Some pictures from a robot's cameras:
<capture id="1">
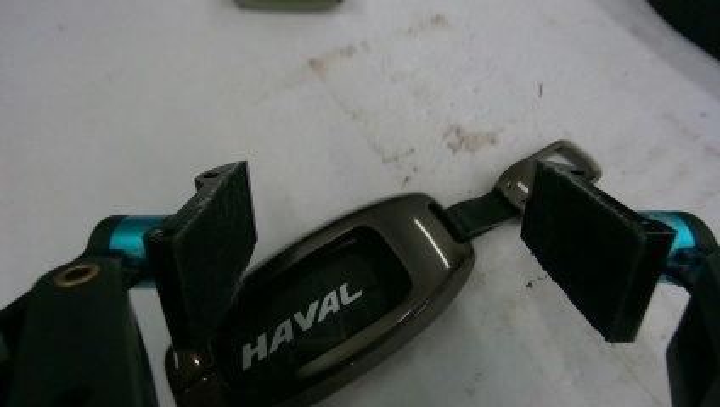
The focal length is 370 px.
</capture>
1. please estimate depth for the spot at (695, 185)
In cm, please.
Approx. 13.9 cm.
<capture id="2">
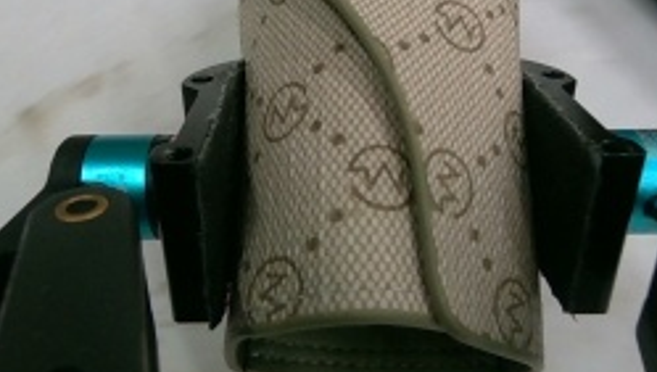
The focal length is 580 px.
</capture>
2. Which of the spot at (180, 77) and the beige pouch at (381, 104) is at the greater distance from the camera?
The spot at (180, 77).
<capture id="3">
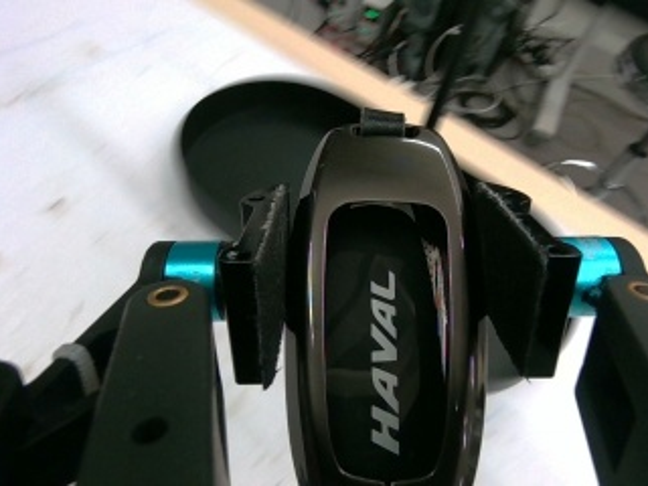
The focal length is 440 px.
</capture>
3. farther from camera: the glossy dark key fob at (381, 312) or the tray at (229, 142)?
The tray.
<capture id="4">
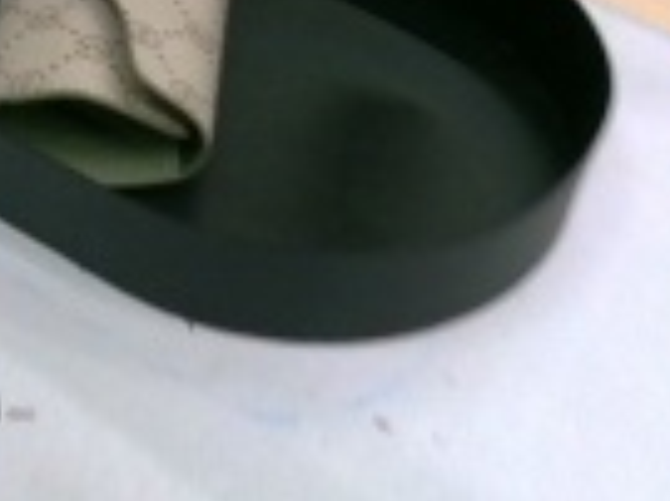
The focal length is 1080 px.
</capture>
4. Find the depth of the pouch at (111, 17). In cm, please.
Approx. 26.2 cm.
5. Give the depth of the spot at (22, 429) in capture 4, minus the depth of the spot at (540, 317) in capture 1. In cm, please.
10.0 cm.
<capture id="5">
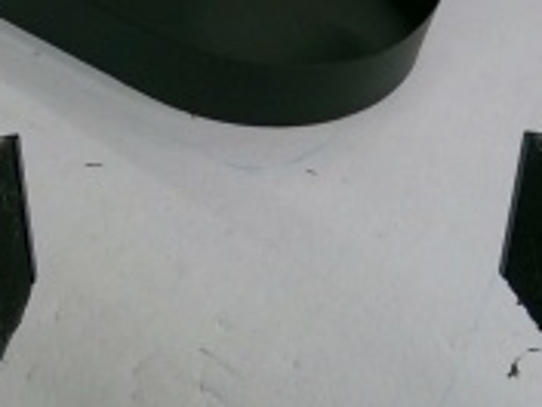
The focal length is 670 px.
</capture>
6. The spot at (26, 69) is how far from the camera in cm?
Approx. 24.5 cm.
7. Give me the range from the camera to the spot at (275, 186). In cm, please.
Approx. 23.0 cm.
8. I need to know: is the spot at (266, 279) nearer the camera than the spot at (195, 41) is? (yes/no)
Yes.
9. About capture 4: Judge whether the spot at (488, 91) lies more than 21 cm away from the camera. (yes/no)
Yes.
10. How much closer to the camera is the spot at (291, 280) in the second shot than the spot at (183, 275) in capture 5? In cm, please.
12.3 cm.
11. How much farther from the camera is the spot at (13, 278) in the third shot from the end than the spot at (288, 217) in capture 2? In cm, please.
18.0 cm.
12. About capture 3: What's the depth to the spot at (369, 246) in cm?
Approx. 10.0 cm.
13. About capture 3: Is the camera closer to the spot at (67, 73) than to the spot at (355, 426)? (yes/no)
No.
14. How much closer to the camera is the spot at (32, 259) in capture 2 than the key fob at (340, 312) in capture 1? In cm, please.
3.6 cm.
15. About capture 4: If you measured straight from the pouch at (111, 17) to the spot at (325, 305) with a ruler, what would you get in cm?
Approx. 9.1 cm.
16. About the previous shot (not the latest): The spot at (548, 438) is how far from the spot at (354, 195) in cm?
Approx. 8.0 cm.
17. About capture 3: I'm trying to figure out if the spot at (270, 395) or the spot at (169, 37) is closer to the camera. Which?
The spot at (270, 395).
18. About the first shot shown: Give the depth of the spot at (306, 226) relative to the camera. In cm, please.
Approx. 12.6 cm.
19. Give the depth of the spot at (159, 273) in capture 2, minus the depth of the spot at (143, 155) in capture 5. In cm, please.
-10.1 cm.
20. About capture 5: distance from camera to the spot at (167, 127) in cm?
Approx. 23.8 cm.
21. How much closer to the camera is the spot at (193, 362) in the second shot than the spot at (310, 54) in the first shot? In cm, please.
4.1 cm.
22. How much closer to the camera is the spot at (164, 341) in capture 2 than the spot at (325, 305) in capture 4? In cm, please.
10.1 cm.
